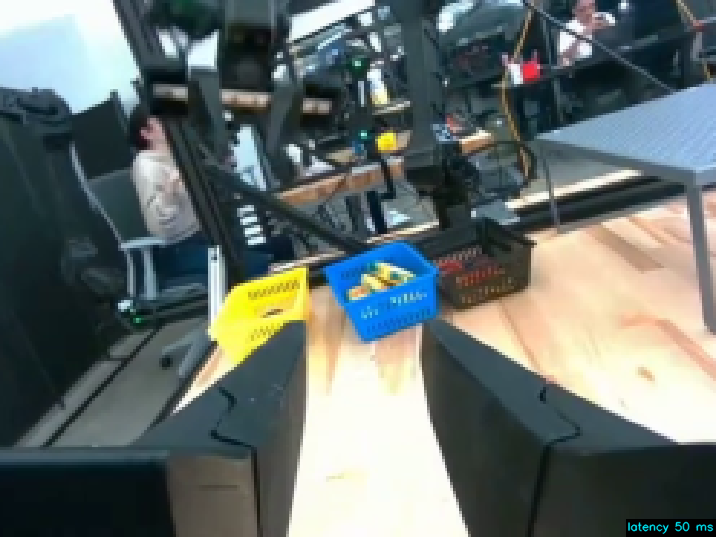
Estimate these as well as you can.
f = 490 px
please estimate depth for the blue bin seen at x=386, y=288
58.1 centimeters
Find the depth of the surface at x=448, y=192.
71.2 centimeters
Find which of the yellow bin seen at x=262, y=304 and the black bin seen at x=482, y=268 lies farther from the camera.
the yellow bin
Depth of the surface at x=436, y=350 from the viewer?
9.6 centimeters
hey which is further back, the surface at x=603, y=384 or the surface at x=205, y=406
the surface at x=603, y=384
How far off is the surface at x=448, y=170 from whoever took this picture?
68.9 centimeters
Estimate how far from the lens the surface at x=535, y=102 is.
369.1 centimeters
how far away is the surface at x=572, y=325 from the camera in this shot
47.2 centimeters
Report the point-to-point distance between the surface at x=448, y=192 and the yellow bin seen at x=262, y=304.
31.1 centimeters
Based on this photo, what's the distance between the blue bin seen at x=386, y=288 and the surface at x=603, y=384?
25.6 centimeters
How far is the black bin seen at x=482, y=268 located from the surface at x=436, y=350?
46.9 centimeters
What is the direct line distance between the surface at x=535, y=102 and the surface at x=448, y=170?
340.5 centimeters
